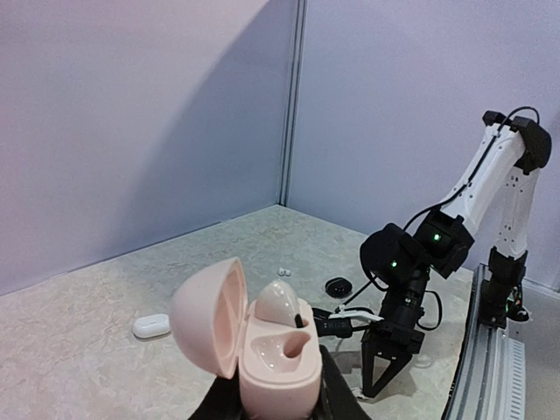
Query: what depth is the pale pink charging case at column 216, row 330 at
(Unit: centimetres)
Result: Somewhere near 7 cm.
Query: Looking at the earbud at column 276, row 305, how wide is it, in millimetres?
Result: 13 mm or so.
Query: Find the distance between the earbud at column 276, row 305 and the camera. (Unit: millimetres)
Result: About 83 mm from the camera.
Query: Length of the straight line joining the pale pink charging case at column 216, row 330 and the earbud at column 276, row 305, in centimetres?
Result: It's about 2 cm.
